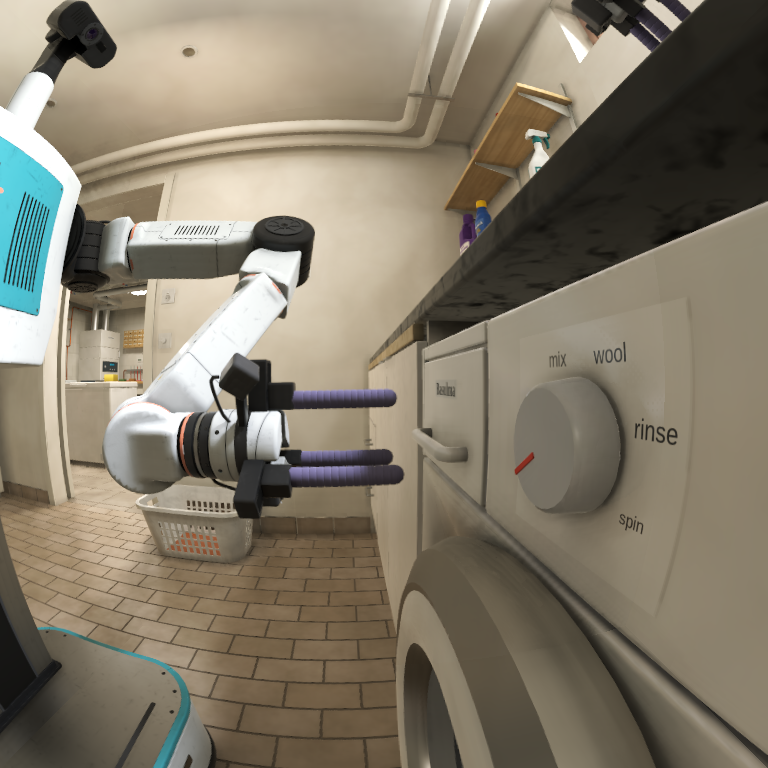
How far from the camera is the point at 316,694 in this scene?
0.67m

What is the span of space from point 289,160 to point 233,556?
83.51 inches

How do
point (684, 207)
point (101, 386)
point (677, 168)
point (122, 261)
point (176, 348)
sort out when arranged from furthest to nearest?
point (101, 386)
point (176, 348)
point (122, 261)
point (684, 207)
point (677, 168)

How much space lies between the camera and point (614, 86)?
623mm

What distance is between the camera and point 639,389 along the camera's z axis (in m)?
0.09

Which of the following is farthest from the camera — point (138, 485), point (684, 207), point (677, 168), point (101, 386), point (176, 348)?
point (101, 386)

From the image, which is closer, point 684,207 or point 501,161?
point 684,207

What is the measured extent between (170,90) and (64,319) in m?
1.70

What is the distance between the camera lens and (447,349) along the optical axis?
0.32 meters

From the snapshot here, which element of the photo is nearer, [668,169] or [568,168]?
[668,169]

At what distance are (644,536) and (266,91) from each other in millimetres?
2088

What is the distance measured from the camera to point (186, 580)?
1167 mm

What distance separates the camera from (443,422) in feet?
1.11

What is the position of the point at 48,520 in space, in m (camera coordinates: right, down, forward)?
(-2.037, 0.829, 1.371)

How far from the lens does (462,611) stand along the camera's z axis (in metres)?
0.15

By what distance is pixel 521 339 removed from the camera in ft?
0.58

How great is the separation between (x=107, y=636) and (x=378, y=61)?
8.257 ft

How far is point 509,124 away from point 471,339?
1.27 metres

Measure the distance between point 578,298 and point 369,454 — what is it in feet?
0.88

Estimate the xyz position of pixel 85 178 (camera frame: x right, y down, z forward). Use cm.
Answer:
(-194.0, -133.6, 146.6)

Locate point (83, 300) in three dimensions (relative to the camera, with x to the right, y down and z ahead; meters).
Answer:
(-5.210, -1.448, 4.538)

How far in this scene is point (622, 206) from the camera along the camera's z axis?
14.3 centimetres

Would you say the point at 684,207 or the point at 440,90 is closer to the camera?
the point at 684,207
